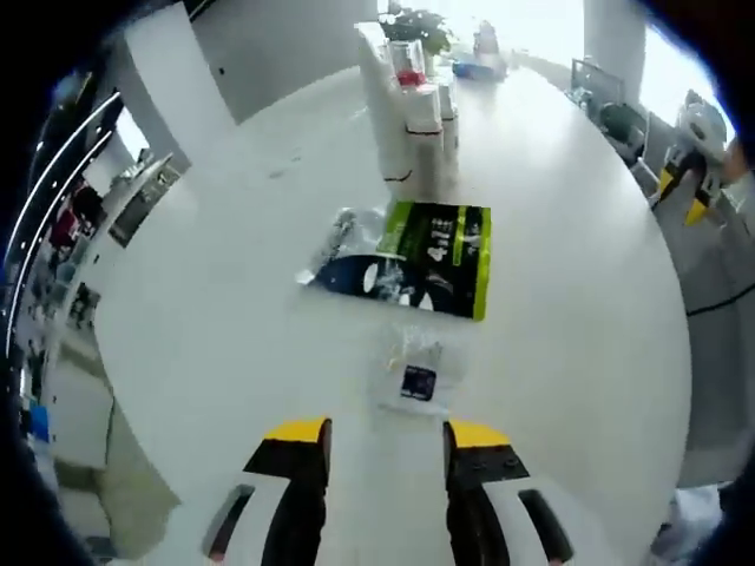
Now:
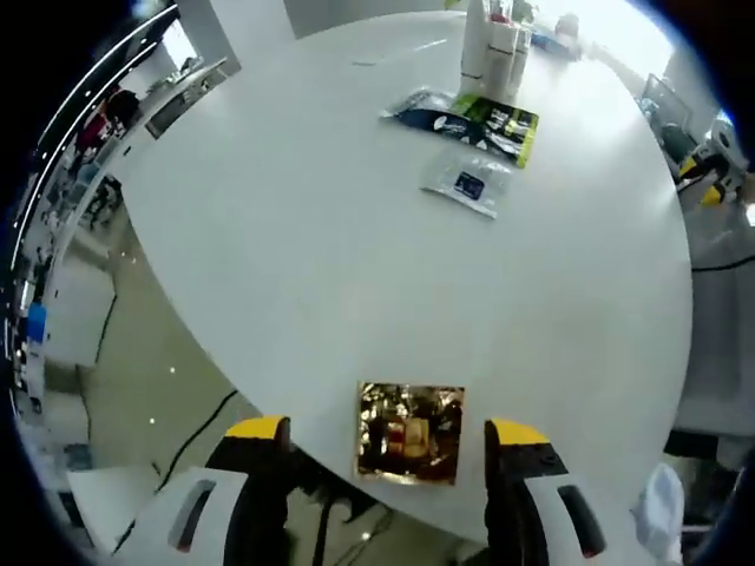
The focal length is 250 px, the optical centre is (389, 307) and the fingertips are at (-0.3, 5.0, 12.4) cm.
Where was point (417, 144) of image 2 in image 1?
[349, 320]
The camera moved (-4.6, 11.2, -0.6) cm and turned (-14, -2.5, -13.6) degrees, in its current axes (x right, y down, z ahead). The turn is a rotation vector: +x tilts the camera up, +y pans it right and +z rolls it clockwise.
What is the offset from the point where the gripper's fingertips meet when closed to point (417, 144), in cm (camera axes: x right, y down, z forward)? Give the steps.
In image 1: (349, 320)
Lens distortion: too large to triangulate
Estimated depth ≈ 19.3 cm
Right of the camera ≈ 2.6 cm
Down from the camera ≈ -15.0 cm
From the fingertips = (right, down, depth) - fingertips = (2.6, -15.0, 19.3) - (-0.3, 5.0, 12.4) = (2.9, -20.0, 6.9) cm
Would closing now pinch that exact spot? no
